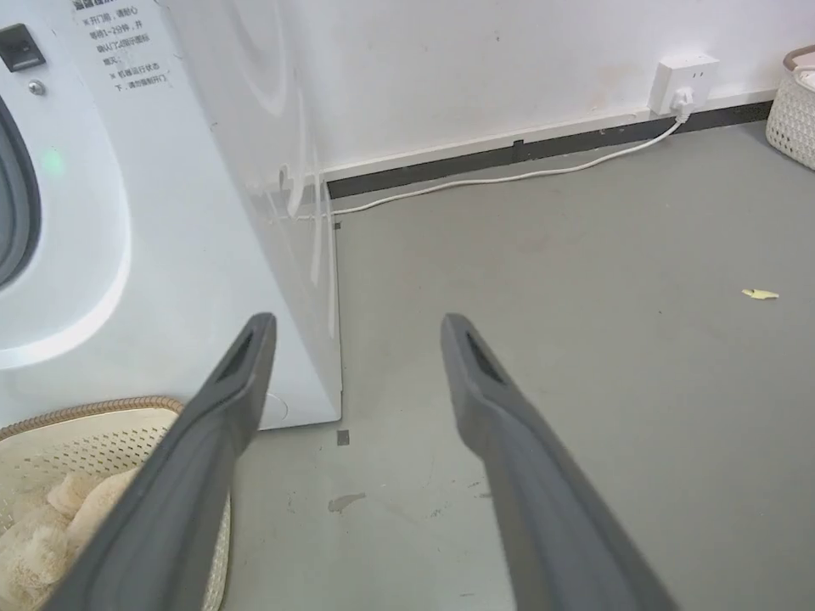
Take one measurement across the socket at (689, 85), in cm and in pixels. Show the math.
Physical span ~ 10.8 cm
Opposite edges: (654, 77), (709, 91)
Apparent span = sqrt((709 - 654)**2 + (91 - 77)**2) = 57 px
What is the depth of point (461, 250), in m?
0.736
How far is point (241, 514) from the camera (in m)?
0.505
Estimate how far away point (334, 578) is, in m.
0.444
